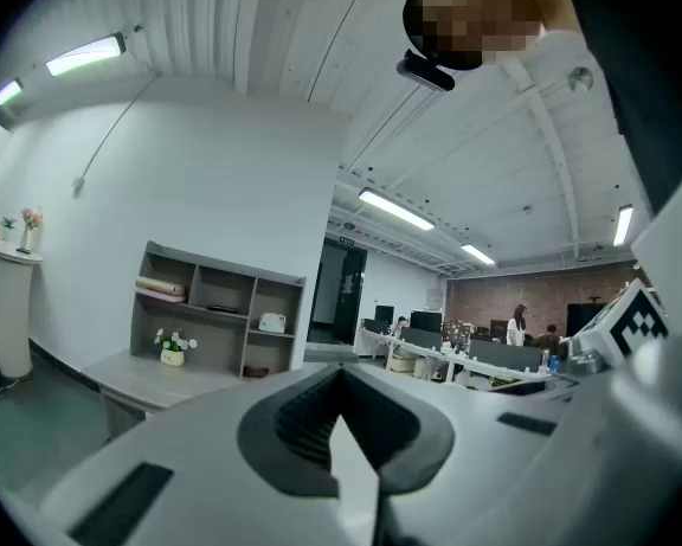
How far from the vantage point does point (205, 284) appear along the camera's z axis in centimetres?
82.1

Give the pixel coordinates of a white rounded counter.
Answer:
[11,313]

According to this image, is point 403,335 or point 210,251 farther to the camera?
point 403,335

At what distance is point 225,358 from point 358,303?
3397mm

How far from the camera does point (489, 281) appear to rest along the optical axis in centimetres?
415.3

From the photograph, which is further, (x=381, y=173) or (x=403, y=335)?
(x=403, y=335)

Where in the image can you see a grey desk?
(148, 381)

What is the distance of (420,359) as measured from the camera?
110.34 inches

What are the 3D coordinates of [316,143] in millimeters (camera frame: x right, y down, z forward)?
(-182, -993, 1197)

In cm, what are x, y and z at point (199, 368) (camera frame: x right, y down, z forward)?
(-73.1, 49.3, 70.3)

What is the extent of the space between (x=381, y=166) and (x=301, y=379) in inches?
95.27

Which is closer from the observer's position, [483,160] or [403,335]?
[483,160]

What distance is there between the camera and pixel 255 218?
0.966 metres

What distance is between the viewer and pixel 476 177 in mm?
1734

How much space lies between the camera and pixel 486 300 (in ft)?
13.533

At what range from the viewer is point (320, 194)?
1.166 metres

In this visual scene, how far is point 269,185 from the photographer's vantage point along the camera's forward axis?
1019mm

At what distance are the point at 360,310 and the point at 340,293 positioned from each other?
0.679 meters

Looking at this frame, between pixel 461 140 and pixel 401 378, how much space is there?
2200 millimetres
